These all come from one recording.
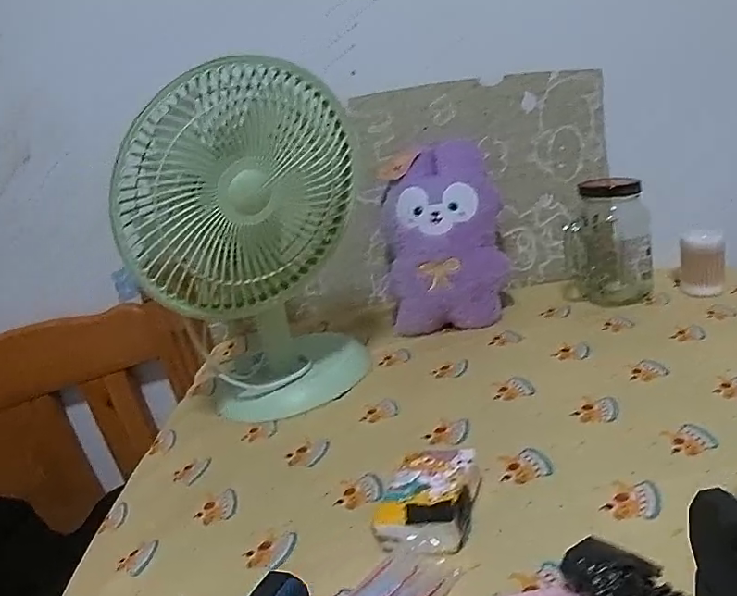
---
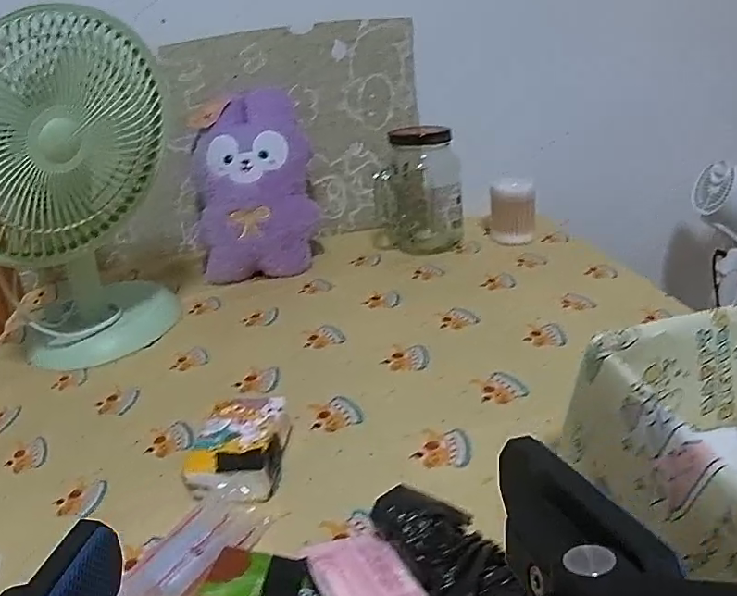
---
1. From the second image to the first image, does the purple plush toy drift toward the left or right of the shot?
right
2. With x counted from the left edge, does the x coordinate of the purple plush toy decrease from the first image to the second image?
yes
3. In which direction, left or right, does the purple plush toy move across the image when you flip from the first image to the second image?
left
